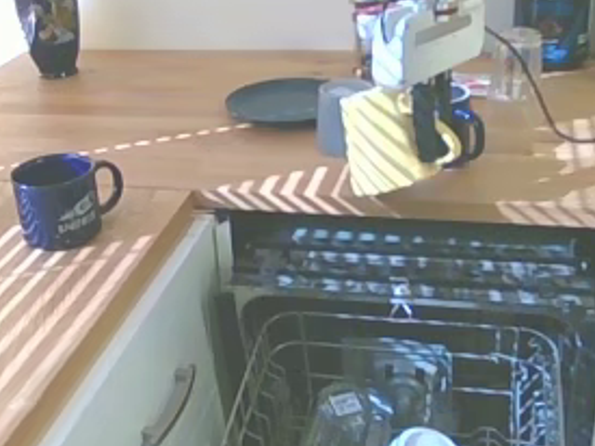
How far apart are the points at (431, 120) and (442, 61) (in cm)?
6.5
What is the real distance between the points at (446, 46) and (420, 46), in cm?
5.8
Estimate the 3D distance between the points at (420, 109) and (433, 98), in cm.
1.8
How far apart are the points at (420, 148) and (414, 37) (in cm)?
14.5
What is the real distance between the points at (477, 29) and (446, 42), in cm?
7.3
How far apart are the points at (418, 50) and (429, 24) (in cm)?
3.7
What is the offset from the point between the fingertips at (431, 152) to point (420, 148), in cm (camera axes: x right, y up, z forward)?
-1.4, 0.5, -0.6
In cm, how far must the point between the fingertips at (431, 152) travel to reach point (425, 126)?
3.9
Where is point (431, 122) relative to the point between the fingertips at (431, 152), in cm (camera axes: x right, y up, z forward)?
-0.7, 3.3, -3.2
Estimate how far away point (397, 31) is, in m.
0.865
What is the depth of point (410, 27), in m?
0.881
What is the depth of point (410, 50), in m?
0.887
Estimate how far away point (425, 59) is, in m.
0.912
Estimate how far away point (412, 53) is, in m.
0.890
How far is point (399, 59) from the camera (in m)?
0.872
